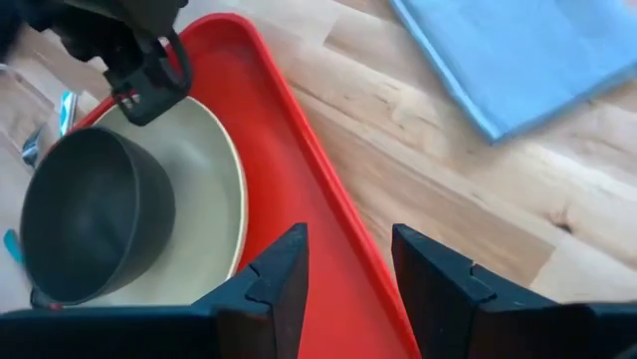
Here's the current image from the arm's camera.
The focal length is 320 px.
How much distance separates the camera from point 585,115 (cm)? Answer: 21.7
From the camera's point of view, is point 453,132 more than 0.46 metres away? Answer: no
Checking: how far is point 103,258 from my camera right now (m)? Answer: 0.304
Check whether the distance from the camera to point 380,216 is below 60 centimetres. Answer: yes
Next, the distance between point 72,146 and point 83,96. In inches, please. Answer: 6.9
